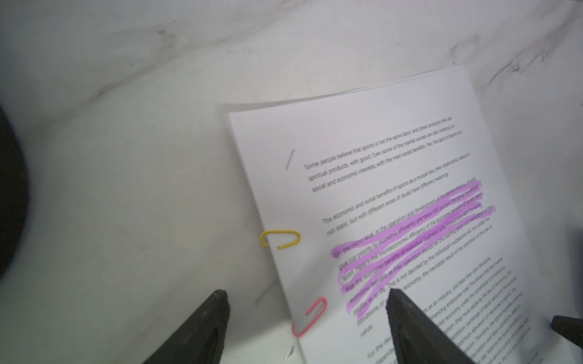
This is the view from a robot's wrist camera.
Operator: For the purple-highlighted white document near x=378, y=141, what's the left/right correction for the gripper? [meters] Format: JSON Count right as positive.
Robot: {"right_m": 0.052}
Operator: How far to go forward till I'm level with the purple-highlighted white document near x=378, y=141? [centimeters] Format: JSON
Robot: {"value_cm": 7.2}
